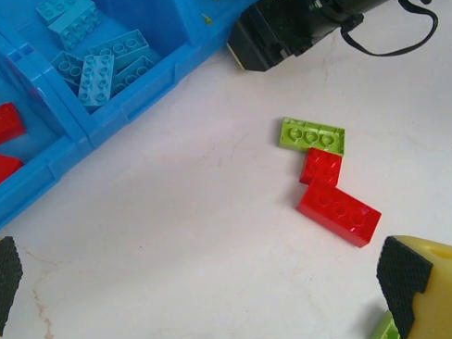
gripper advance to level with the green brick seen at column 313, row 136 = 26.2 cm.
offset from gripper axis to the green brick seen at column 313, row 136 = Right 12.3 cm, then down 10.6 cm.
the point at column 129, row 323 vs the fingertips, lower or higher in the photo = Lower.
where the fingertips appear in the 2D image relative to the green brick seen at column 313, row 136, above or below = Below.
